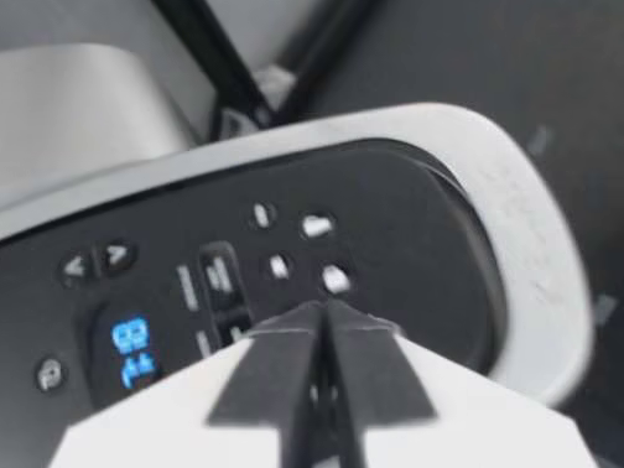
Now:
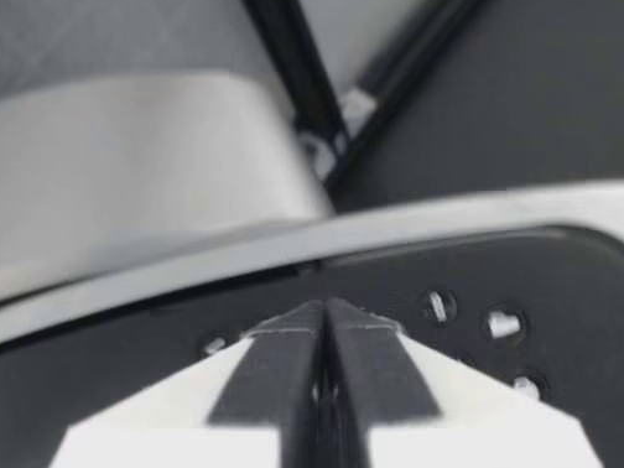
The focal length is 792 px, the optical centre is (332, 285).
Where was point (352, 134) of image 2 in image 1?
[273, 107]
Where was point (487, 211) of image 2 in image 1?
[306, 134]
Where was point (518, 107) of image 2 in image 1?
[428, 71]
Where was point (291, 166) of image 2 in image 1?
[156, 117]
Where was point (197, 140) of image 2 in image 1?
[70, 100]
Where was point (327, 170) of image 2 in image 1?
hidden
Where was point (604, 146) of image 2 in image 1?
[509, 101]
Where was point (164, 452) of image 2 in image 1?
on the gripper
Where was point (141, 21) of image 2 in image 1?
[46, 12]
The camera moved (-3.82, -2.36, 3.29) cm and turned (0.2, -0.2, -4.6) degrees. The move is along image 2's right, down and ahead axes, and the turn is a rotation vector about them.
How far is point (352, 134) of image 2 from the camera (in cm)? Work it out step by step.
In image 1: (273, 107)
Lens distortion: small
With the camera's turn undone = (273, 107) rotated by (-0.2, 0.2, 4.6) degrees = (290, 106)
Disparity in x = 290 - 352 = -62 px
Pixels from centre = 290 - 332 = -42 px
Depth = (focal length * move right - pixels from centre * move ahead) / disparity = (792 * (-3.82) - (-42) * 3.29) / (-62) = (-3025.44 - (-138.18)) / (-62) = -2887.26 / (-62) = 46.6 cm
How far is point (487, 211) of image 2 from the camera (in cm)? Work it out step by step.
In image 1: (306, 134)
Lens distortion: small
With the camera's turn undone = (306, 134) rotated by (-0.2, 0.2, 4.6) degrees = (321, 135)
Disparity in x = 321 - 487 = -166 px
Pixels from centre = 321 - 332 = -11 px
Depth = (focal length * move right - pixels from centre * move ahead) / disparity = (792 * (-3.82) - (-11) * 3.29) / (-166) = (-3025.44 - (-36.19)) / (-166) = -2989.25 / (-166) = 18.0 cm
